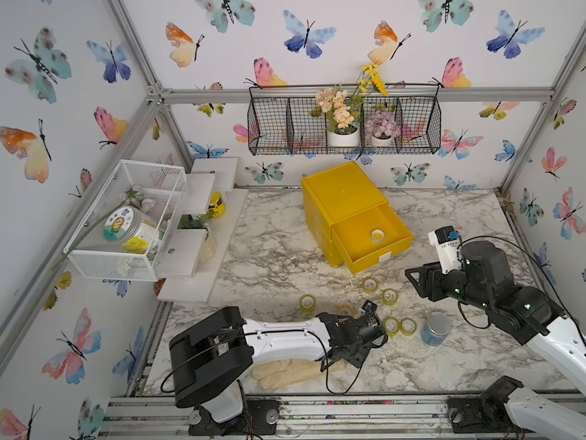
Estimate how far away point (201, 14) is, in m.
0.81
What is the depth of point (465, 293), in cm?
59.9
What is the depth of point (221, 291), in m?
0.97
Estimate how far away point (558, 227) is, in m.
0.97
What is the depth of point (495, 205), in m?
1.19
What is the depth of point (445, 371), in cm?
82.7
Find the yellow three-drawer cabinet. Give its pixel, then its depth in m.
(352, 221), 0.855 m
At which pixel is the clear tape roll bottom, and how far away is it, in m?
(378, 235), 0.900 m
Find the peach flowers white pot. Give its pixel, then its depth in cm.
(340, 110), 82.2 cm
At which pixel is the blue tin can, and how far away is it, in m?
(436, 328), 0.812 m
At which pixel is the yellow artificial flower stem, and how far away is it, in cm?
(370, 75), 83.0 cm
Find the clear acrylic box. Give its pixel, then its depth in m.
(122, 234), 0.632 m
